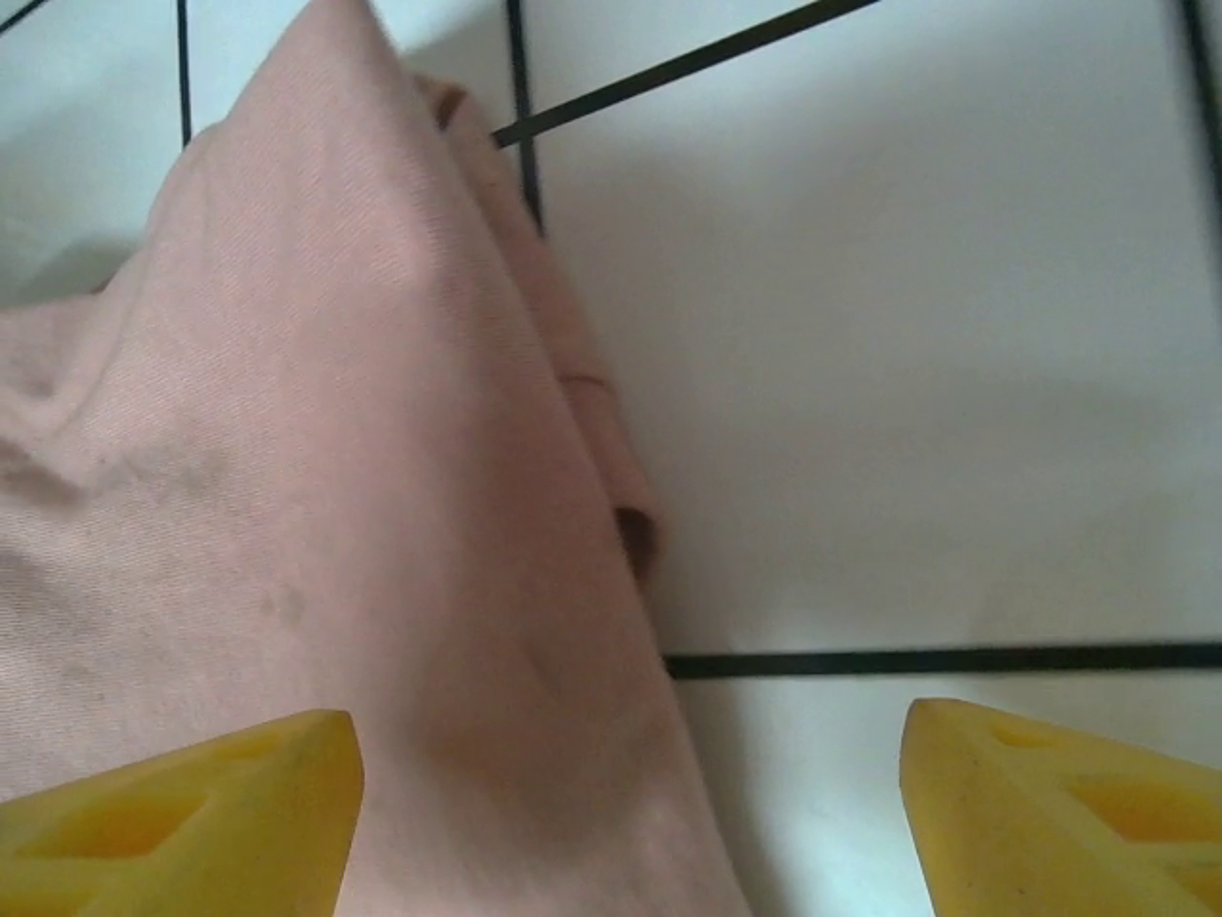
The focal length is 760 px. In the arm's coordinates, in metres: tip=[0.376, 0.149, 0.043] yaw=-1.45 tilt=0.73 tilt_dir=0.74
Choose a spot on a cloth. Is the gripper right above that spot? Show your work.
Cloth: pixel (201, 577)
Going straight down, the gripper lands at: (679, 718)
Offset right in the image ≈ -0.085 m
Offset up in the image ≈ 0.020 m
Image right, in the arm's axes = (cos(yaw), sin(yaw)) = (cos(-1.45), sin(-1.45)) = (0.121, -0.993)
Image up, in the arm's axes = (-sin(yaw), cos(yaw)) = (0.993, 0.121)
Move = offset right × image right + offset up × image up = -0.085 × (0.121, -0.993) + 0.020 × (0.993, 0.121) = (0.010, 0.087) m
Target = tip + move = (0.376, 0.149) + (0.010, 0.087) = (0.386, 0.236) m
Distance to move = √(0.010² + 0.087²) = 0.088 m
Lined up (within 0.02 m)? 0.088 ≥ 0.02, so no
